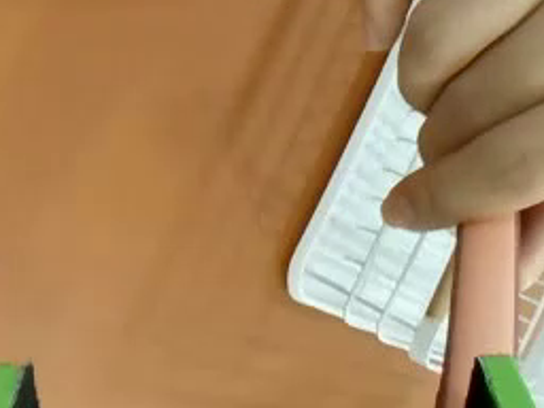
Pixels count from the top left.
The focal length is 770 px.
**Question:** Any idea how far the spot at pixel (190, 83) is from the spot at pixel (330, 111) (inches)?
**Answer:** That's roughly 5in.

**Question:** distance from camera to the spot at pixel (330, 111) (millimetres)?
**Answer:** Close to 558mm.

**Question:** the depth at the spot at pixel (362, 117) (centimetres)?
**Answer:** 58cm, roughly.

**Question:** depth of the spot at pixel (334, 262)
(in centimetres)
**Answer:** It's roughly 61cm from the lens.

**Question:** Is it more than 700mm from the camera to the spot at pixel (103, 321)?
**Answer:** no

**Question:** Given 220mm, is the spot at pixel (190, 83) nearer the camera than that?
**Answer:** no

